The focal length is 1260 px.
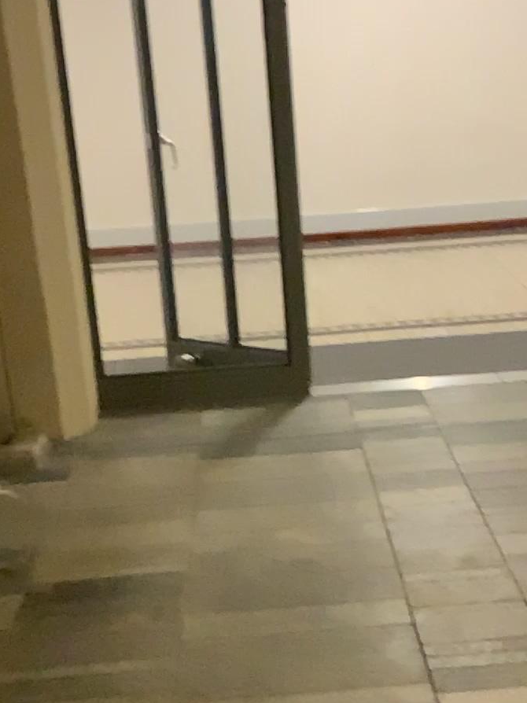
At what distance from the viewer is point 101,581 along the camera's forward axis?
3526mm

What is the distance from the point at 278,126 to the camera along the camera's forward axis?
16.2 ft

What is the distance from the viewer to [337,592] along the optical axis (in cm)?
334

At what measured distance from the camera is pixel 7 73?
4.56 m

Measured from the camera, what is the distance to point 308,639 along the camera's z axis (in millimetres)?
3103

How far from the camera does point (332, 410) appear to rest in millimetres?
4840

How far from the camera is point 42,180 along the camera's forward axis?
480 centimetres

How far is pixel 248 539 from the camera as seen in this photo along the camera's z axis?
374 centimetres

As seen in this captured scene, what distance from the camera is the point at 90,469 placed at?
446cm
